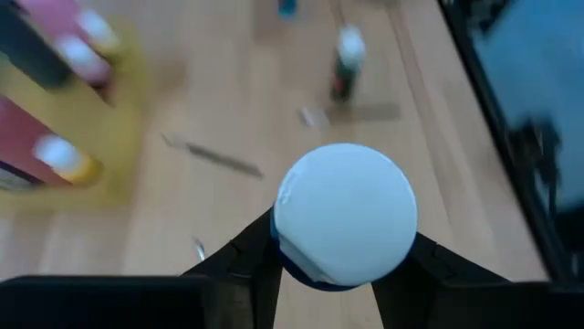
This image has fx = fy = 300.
[request] What's the camera's distance to the white cap near [345, 210]? In cm, please. Round it. Don't use digits.
[reply] Five centimetres.
[request] Does the white cap near [345, 210] stretch wider than 3.9 centimetres?
[reply] No.
